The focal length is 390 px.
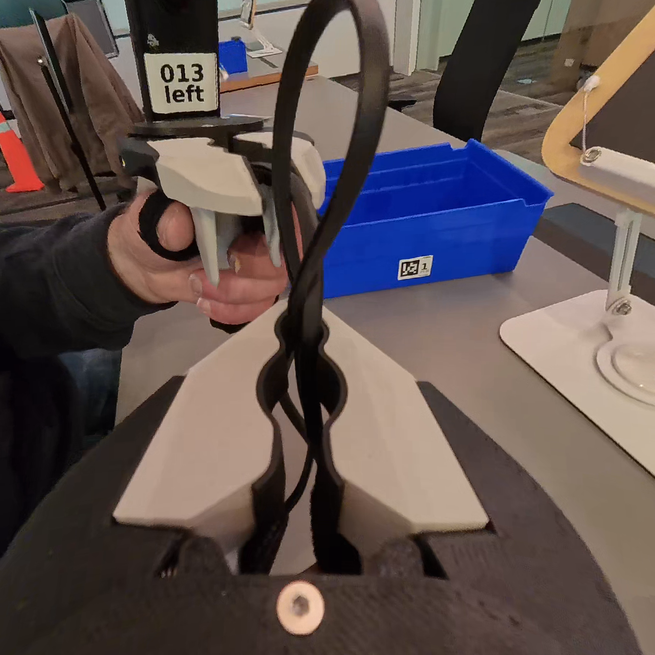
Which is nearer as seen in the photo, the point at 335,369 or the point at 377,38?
the point at 377,38

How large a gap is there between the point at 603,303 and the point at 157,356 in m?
0.505

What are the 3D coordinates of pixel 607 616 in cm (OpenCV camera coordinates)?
(3.8, 4.0, 5.4)

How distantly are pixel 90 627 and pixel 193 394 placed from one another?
0.157 feet

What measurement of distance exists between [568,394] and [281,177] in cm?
34.5

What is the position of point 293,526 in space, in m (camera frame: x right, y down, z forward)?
(-0.027, 0.152, 0.286)

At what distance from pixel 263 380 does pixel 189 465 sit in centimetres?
2.9

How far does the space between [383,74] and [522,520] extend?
86 millimetres

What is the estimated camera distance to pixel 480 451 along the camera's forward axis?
78mm

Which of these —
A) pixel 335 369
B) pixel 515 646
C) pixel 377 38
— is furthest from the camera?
pixel 335 369

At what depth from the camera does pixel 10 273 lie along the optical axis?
0.305 m

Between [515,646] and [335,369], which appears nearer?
[515,646]

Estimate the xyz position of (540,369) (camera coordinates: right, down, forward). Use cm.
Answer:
(20.1, 4.2, 38.5)

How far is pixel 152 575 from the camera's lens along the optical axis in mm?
53

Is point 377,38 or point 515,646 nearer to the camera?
point 515,646

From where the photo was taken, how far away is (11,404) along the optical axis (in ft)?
1.072

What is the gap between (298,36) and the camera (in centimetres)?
9.5

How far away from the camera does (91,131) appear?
72.12 inches

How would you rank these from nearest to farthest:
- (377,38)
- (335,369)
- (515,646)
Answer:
(515,646) < (377,38) < (335,369)

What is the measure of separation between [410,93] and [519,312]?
452.3 cm

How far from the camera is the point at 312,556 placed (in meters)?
0.270

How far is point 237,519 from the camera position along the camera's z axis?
0.216 ft

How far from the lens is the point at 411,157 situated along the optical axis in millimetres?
596
